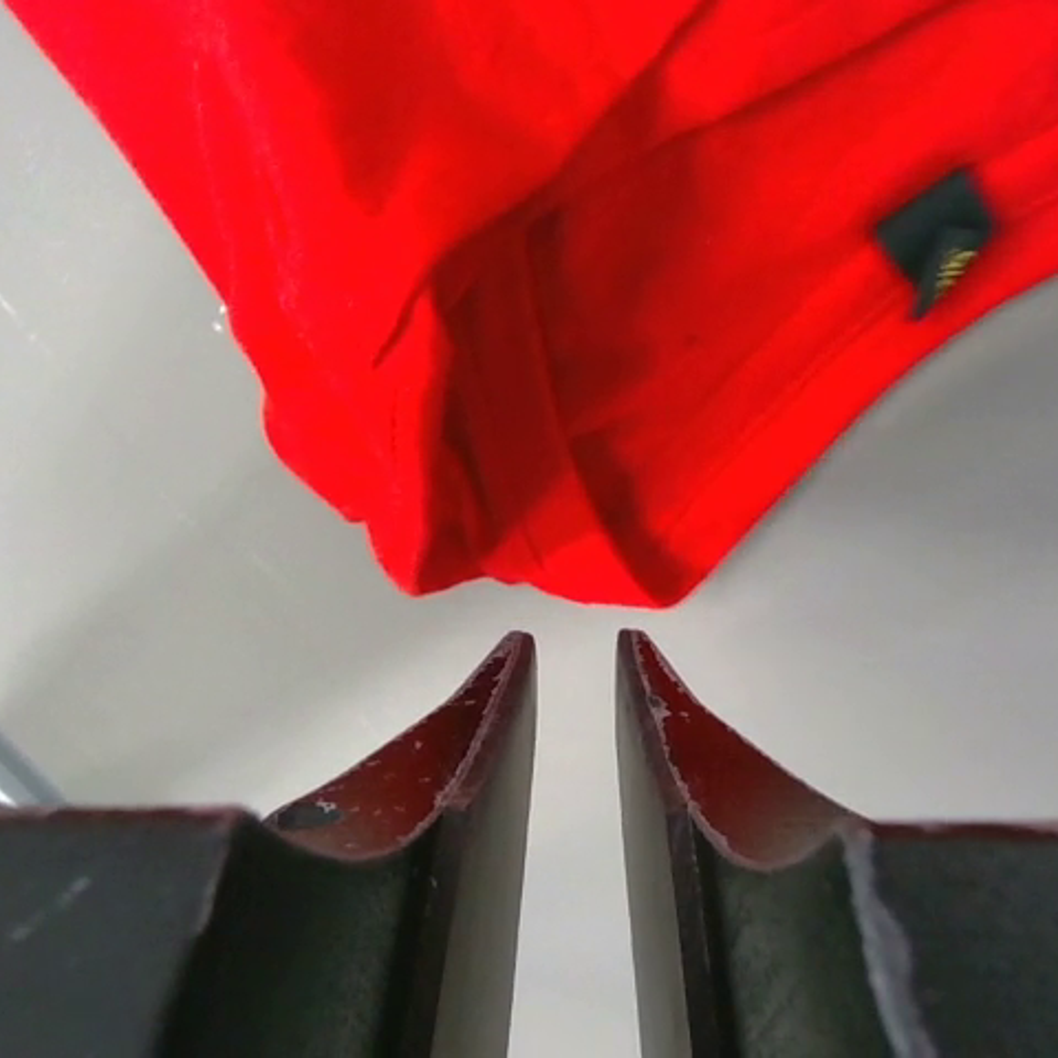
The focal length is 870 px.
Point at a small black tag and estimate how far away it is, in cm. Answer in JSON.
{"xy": [931, 241], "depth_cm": 13.2}
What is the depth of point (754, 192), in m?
0.14
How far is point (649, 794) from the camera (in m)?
0.09
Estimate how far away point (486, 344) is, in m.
0.17
